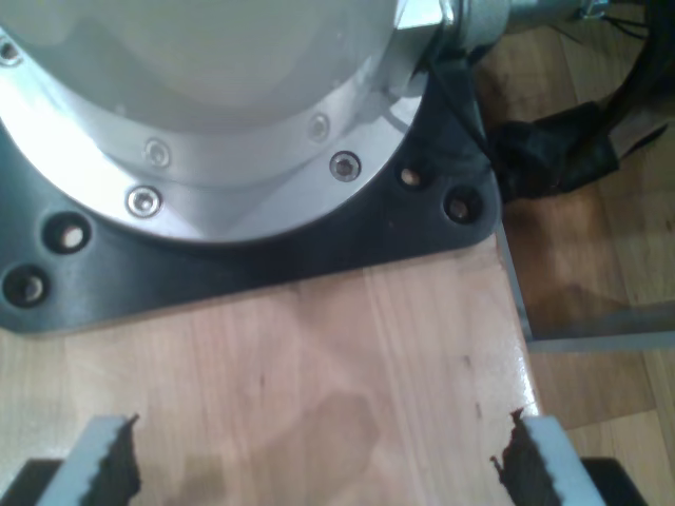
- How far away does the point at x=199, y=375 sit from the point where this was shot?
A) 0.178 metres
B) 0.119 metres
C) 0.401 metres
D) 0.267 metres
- A
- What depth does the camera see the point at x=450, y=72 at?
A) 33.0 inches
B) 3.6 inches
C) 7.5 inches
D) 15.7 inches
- C
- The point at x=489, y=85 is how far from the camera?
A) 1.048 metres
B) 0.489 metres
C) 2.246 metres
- A
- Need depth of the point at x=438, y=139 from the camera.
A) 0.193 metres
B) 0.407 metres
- A
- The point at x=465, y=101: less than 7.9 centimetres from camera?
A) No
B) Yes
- A
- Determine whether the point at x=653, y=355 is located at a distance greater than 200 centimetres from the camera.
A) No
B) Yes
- A
